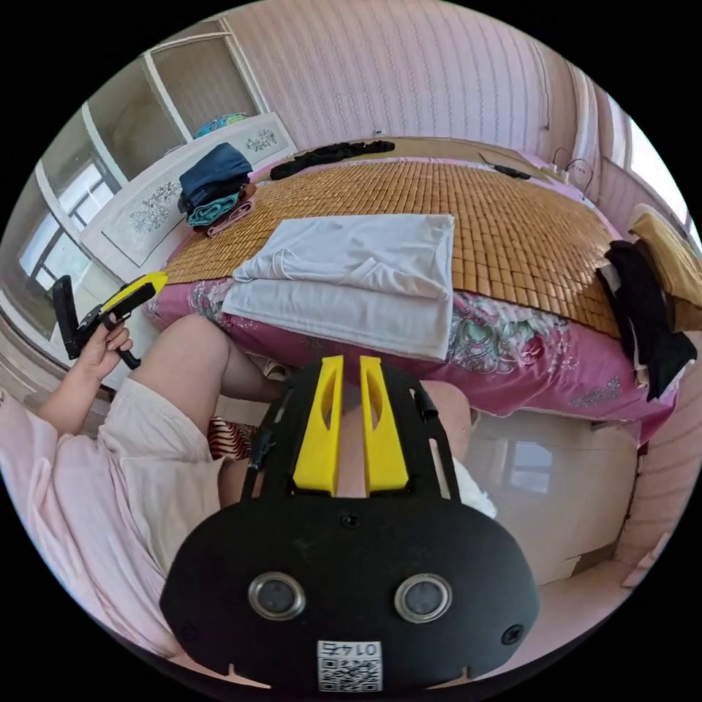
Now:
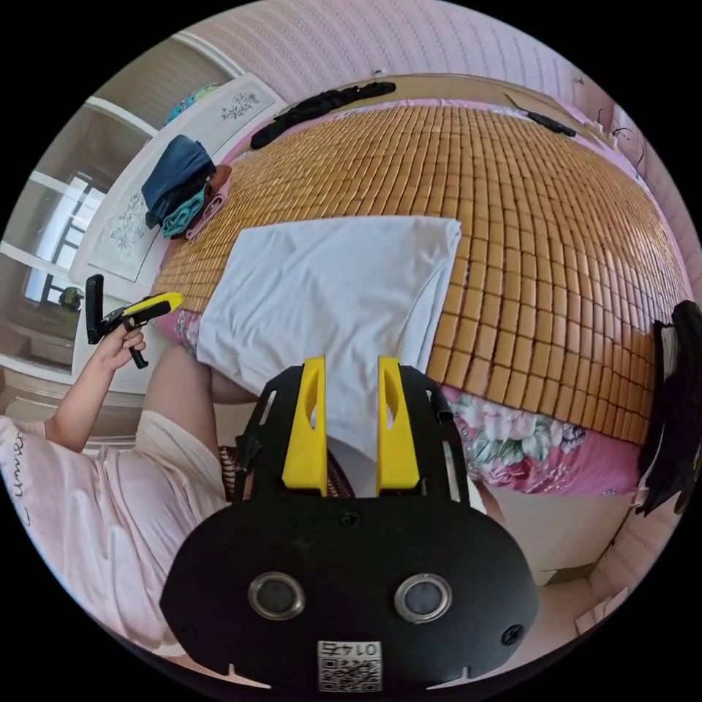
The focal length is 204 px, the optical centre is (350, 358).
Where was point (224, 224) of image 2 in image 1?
[254, 222]
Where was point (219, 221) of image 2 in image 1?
[248, 221]
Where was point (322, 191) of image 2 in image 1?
[350, 205]
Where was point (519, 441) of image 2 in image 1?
[525, 321]
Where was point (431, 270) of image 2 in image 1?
[441, 234]
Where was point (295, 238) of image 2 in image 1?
[339, 222]
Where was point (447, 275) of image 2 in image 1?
[451, 241]
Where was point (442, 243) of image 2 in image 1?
[446, 223]
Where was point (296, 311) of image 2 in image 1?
[347, 257]
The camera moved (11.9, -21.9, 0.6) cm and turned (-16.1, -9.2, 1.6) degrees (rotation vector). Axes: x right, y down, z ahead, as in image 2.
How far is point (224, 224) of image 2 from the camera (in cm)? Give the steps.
In image 1: (254, 222)
Lens distortion: too large to triangulate
Depth by eye ≈ 49.1 cm
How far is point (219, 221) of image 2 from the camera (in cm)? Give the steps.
In image 1: (248, 221)
Lens distortion: too large to triangulate
Depth by eye ≈ 51.6 cm
